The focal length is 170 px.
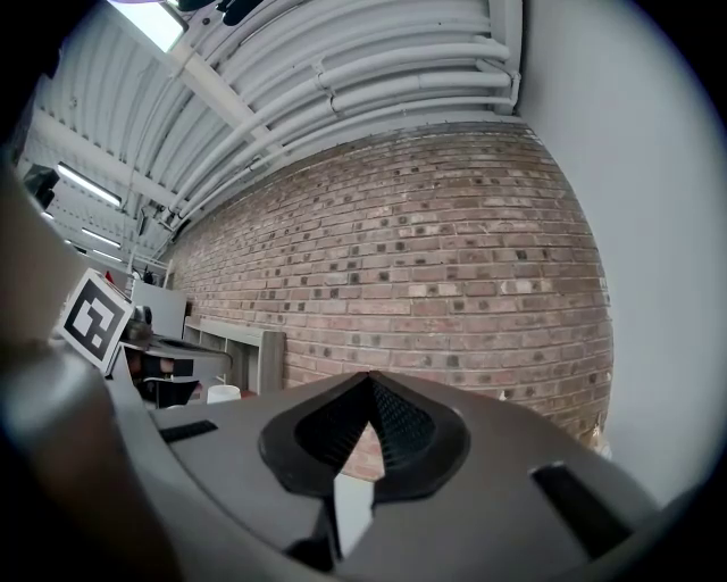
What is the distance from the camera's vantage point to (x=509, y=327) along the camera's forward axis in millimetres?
452

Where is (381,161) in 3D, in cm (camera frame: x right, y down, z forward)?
(6.8, -67.9, 78.2)

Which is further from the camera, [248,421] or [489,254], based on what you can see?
[489,254]

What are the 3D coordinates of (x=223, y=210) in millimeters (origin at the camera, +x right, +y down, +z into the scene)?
(-1458, -802, 1331)

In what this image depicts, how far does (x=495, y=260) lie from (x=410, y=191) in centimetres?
45.1

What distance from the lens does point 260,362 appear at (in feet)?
1.838

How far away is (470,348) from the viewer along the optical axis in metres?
0.479

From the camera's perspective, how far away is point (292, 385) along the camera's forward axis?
0.644 m

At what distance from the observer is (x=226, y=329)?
2.208ft

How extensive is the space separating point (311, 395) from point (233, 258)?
134.3cm

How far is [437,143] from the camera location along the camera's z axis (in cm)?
70.3

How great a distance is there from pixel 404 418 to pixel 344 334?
0.574m

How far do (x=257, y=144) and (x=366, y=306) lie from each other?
133.9 centimetres

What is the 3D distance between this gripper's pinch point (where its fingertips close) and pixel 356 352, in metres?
0.518

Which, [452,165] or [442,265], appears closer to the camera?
[442,265]

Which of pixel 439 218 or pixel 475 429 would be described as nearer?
pixel 475 429

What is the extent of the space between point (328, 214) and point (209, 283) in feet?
3.786

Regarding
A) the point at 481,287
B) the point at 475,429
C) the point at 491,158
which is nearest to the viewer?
the point at 475,429

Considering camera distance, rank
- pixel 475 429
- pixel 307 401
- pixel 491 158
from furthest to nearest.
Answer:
pixel 491 158
pixel 307 401
pixel 475 429

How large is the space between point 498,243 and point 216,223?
219.5 cm

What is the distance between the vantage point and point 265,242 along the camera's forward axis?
915 mm

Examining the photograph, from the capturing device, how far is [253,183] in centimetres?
122.0

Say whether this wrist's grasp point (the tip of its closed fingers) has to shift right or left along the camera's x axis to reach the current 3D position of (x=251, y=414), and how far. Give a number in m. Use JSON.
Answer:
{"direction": "left", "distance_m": 0.038}

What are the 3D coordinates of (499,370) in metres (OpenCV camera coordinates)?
(0.410, 0.249, 0.433)

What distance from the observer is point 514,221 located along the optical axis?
0.512m

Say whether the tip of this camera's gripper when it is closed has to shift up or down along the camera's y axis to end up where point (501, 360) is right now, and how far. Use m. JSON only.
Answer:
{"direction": "down", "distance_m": 0.168}

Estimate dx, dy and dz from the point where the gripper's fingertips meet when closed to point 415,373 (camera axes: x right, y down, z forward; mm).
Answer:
(159, 216, 410)
